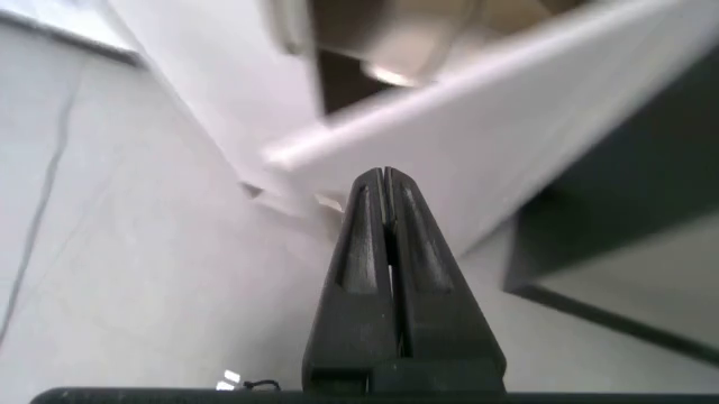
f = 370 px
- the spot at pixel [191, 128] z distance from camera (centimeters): 106
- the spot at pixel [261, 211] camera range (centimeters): 96
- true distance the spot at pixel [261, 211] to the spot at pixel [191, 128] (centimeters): 35
